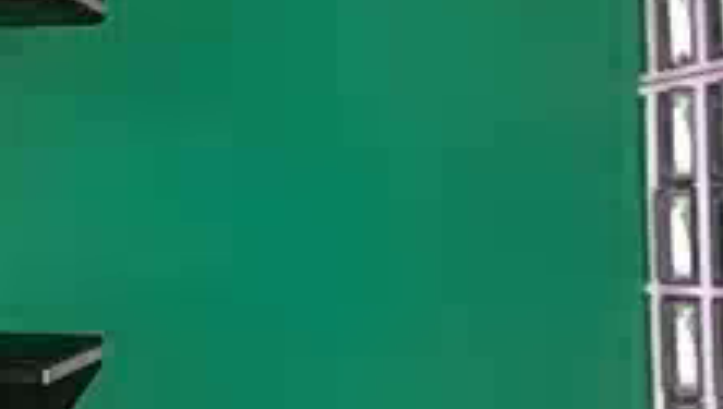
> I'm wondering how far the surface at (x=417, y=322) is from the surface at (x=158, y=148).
About 19.3 cm apart.
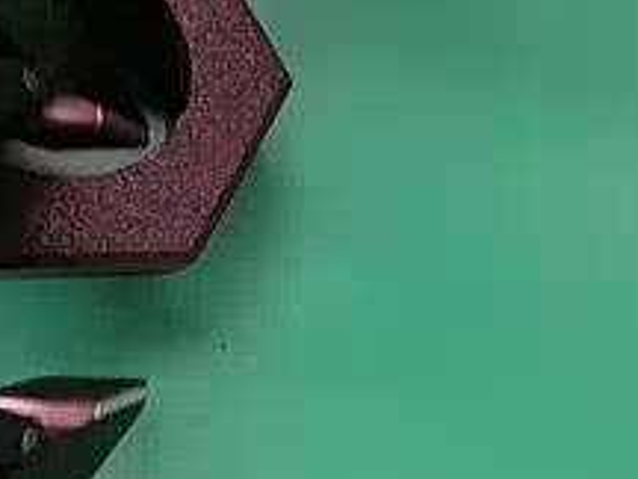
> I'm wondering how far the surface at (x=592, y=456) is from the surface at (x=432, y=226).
About 11.8 cm apart.
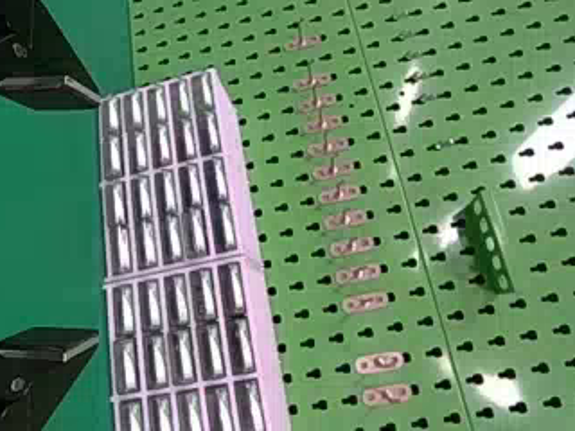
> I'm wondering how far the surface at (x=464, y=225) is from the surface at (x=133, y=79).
About 74.9 cm apart.
